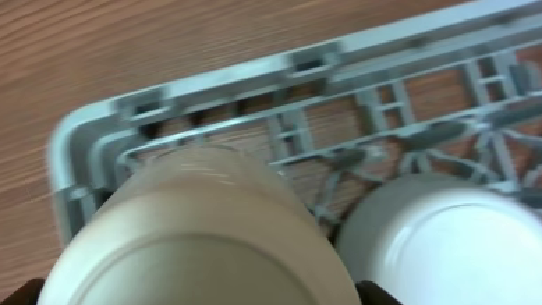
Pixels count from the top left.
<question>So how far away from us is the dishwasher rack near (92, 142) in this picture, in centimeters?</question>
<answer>about 25.7 cm</answer>
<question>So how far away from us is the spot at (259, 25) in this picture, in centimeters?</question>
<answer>about 34.8 cm</answer>
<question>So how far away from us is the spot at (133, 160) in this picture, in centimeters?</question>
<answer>about 31.1 cm</answer>
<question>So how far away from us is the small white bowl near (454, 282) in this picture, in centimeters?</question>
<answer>about 23.7 cm</answer>
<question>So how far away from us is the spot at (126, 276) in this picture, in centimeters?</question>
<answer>about 6.7 cm</answer>
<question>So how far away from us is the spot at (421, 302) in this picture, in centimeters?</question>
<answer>about 23.5 cm</answer>
